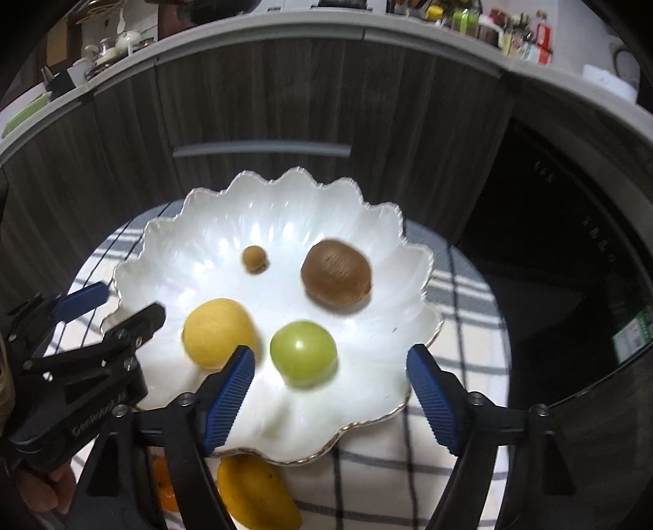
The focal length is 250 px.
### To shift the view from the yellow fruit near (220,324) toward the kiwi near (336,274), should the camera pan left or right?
right

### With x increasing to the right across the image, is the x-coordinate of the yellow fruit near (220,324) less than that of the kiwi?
yes

